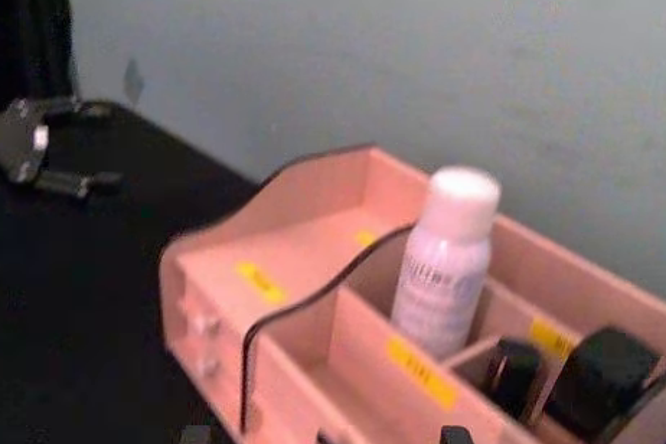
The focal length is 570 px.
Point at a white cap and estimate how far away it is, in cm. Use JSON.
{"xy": [462, 206], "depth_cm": 27.2}
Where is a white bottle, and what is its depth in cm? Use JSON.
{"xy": [449, 250], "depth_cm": 28.4}
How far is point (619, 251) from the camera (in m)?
0.41
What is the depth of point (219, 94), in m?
0.72
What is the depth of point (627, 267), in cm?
41.0
